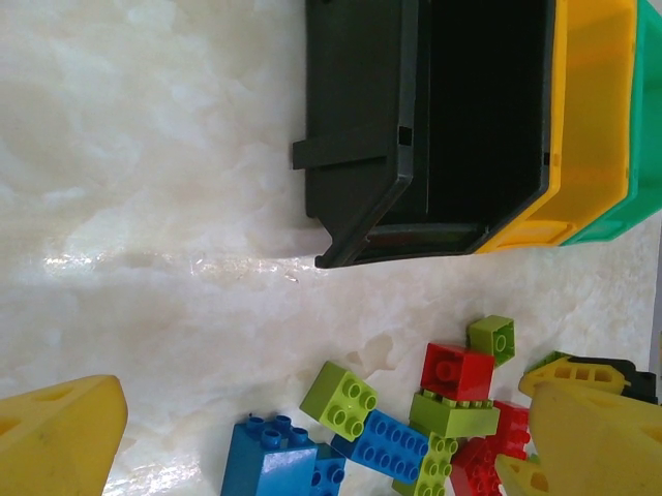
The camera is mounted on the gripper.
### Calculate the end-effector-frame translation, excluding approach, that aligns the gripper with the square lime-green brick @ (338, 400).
0.6 centimeters right and 9.9 centimeters down

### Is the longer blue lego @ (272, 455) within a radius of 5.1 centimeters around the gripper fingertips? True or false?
false

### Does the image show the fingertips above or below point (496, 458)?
above

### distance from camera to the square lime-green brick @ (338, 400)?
22.2 centimeters

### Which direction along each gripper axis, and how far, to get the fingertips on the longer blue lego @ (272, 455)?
2.5 centimeters left, 9.2 centimeters down and 5.5 centimeters forward

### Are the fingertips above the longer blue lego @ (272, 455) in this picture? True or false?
true

